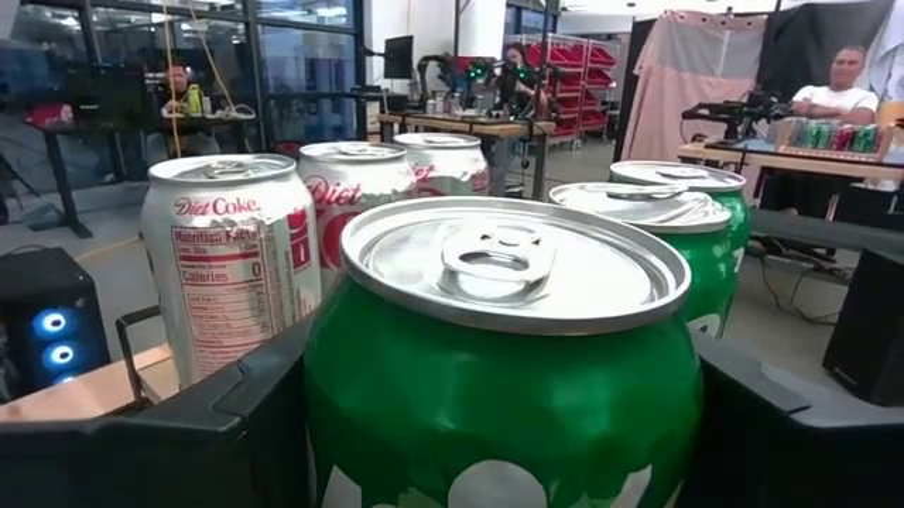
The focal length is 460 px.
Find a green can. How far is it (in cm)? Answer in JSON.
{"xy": [503, 381], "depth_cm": 5.7}
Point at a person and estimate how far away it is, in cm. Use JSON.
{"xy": [845, 86], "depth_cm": 299.4}
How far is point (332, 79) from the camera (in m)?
4.702
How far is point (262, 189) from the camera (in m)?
0.171
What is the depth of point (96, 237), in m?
3.045
